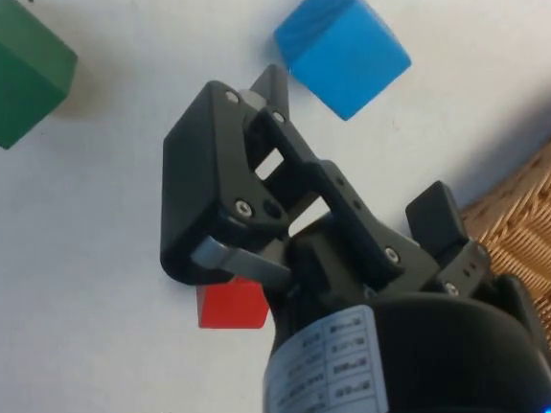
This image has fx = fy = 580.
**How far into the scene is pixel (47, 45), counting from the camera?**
31.3 cm

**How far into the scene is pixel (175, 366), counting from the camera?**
52.9 cm

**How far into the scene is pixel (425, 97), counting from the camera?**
38.9 cm

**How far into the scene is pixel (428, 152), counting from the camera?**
41.8 cm

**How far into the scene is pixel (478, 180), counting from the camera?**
44.1 cm

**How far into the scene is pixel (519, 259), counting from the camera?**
47.7 cm

